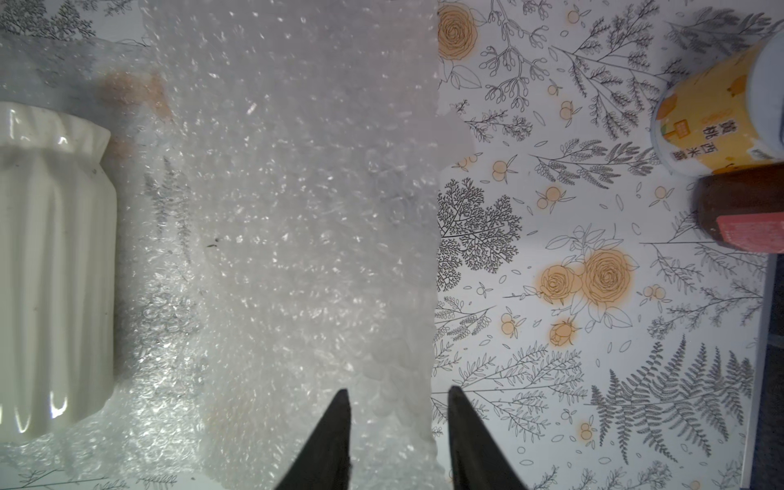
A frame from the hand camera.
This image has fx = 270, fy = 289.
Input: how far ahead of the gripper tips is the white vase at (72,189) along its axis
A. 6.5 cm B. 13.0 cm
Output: B. 13.0 cm
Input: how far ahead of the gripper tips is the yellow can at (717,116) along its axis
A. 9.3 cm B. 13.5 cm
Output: B. 13.5 cm
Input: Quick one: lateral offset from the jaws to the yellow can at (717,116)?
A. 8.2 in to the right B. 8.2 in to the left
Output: A. 8.2 in to the right
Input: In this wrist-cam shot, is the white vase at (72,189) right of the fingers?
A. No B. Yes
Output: A. No
